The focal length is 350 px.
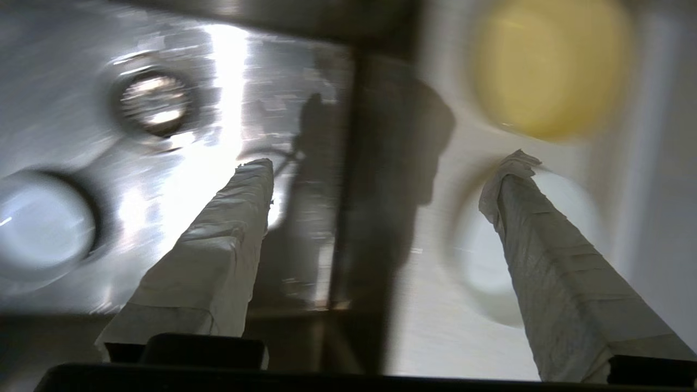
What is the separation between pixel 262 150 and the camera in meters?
0.476
